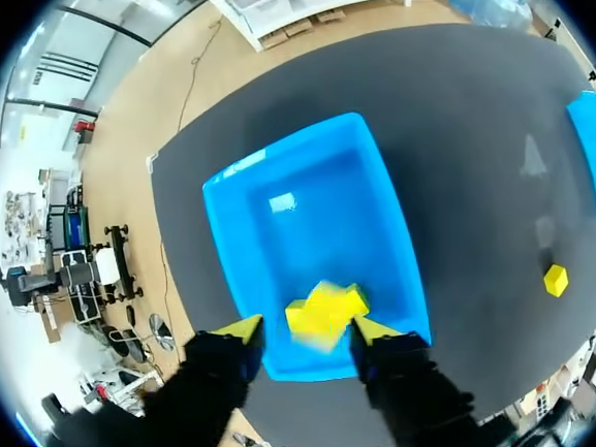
point-to-point distance the point at (342, 157)–the bin at (277, 241) - 125 mm
estimated depth of the bin at (277, 241) - 262 mm
the point at (152, 374) depth beyond the point at (316, 223) - 1441 mm
